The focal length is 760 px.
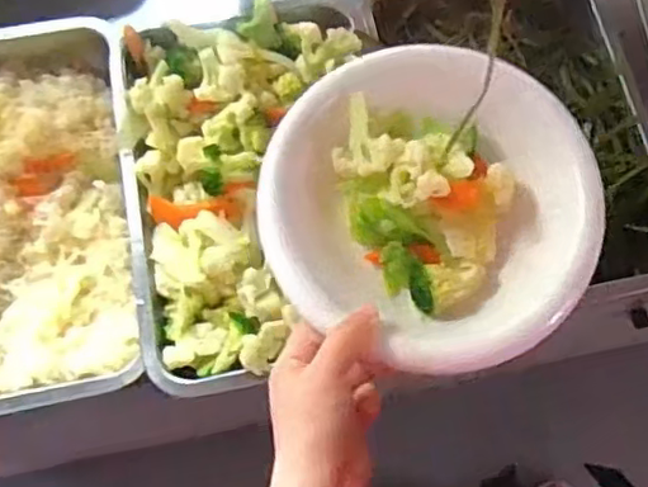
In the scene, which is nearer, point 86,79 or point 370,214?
point 370,214

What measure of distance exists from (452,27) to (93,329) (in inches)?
14.55

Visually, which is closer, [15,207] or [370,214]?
[370,214]

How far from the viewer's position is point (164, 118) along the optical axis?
0.583 m

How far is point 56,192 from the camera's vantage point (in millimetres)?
593

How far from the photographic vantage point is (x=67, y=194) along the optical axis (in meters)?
0.596

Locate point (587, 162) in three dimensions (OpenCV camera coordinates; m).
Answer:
(0.172, -0.053, 0.479)

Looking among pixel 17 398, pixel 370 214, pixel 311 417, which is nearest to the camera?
pixel 311 417

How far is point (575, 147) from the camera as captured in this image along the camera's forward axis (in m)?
0.482

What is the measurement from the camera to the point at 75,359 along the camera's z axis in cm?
56.7

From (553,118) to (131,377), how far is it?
0.336 metres

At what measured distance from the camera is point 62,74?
0.635 meters

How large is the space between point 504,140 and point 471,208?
0.062 metres

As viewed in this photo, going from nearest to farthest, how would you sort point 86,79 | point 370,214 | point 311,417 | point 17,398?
point 311,417 → point 370,214 → point 17,398 → point 86,79

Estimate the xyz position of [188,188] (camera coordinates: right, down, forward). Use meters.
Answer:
(-0.101, -0.042, 0.578)

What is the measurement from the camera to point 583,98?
60.1 centimetres

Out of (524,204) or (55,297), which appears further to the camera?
(55,297)

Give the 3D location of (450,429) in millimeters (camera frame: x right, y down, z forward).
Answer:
(212, 307, 1258)

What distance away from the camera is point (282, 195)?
0.478 metres

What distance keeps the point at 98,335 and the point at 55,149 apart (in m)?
0.150

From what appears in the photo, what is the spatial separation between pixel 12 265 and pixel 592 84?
48.3 cm

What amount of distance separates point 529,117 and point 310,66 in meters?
0.187

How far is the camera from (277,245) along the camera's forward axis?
1.556ft
